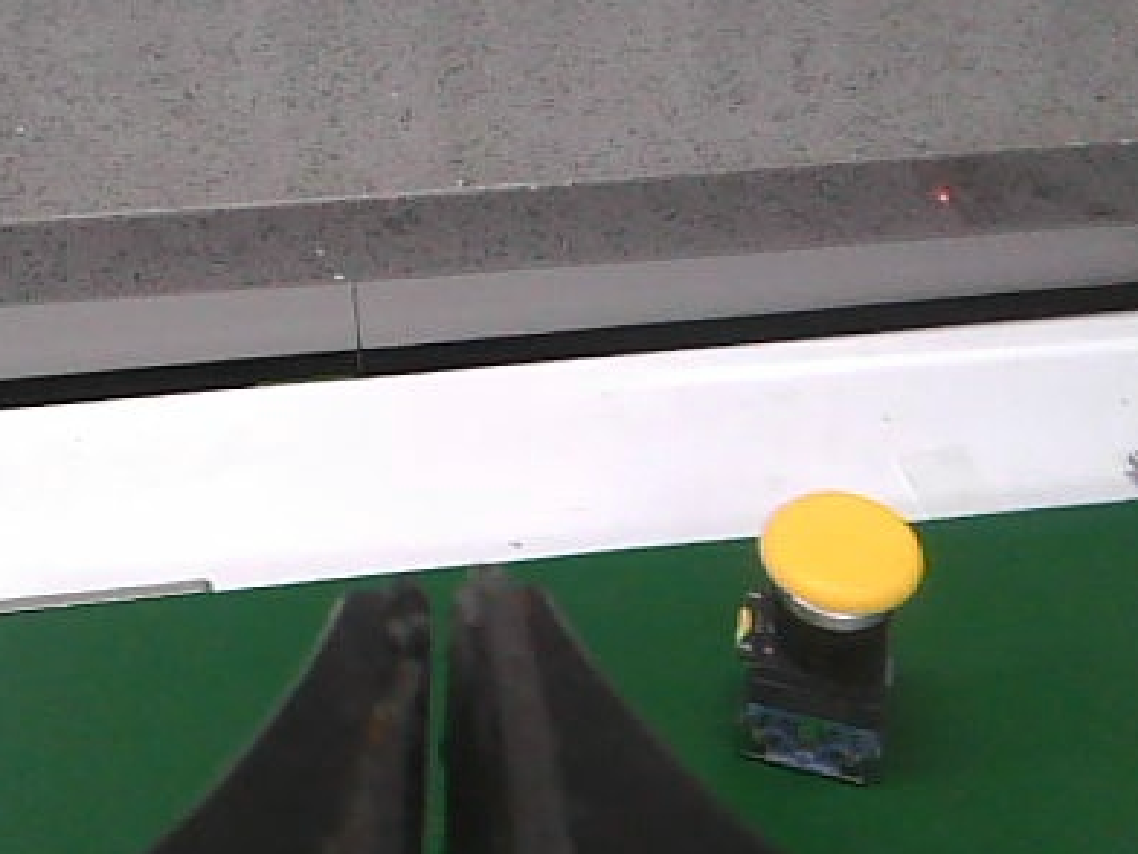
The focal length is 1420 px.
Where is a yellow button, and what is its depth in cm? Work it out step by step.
Position in the image: (840, 550)
Edges: (762, 553), (921, 553)
Apparent span = 921 − 762 = 159 px
Physical span ≈ 3.9 cm
Distance from the camera = focal length × physical span ÷ apparent span = 1420 × 3.9 ÷ 159 = 34.8 cm
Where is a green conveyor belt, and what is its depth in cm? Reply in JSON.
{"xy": [1124, 788], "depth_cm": 37.6}
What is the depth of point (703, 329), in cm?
63.4
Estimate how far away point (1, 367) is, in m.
0.61
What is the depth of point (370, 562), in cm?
54.0
